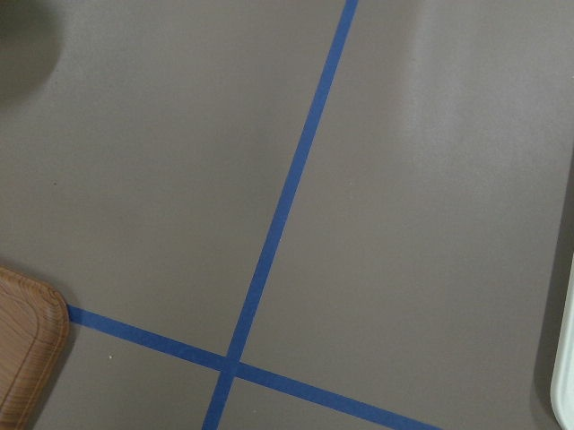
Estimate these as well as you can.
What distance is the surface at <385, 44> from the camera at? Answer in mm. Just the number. 343
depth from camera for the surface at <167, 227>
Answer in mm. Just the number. 302
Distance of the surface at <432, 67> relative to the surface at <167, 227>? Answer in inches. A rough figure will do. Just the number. 10
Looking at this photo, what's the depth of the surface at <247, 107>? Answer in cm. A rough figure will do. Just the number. 32
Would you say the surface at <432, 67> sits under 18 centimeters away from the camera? no
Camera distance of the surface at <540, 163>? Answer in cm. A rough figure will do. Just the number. 33
